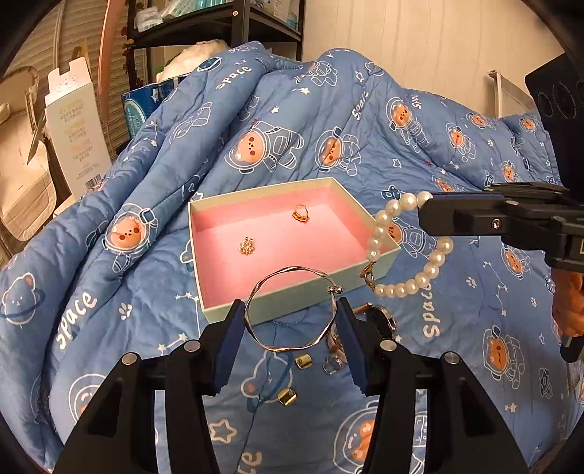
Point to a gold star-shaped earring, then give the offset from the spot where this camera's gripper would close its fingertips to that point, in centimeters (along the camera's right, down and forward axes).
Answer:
(247, 247), offset (-5.2, -3.3, 13.0)

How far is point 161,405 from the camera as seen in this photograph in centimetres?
12.4

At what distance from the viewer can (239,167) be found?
28.7 cm

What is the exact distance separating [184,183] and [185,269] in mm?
111

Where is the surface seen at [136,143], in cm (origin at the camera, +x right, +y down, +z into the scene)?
(-25.0, -16.5, 26.8)

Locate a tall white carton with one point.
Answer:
(75, 131)

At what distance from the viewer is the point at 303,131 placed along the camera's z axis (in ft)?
1.006

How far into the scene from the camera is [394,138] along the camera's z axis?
396 mm

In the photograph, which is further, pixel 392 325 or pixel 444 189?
pixel 444 189

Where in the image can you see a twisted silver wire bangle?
[292,308]

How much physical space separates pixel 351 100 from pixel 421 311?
0.347m

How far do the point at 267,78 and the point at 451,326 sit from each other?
1.538ft

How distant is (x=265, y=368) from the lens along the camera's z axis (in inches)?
6.73

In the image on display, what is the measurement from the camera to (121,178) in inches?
8.73

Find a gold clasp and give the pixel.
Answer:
(367,275)

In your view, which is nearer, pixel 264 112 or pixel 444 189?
pixel 264 112

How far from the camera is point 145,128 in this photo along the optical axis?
0.922ft

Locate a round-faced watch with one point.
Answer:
(380, 321)

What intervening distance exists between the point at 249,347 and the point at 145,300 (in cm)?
12.0

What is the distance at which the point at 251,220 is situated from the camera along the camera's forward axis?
0.980 ft

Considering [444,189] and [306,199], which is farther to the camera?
[444,189]

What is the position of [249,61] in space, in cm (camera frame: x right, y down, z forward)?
(-7.7, -34.0, 30.3)
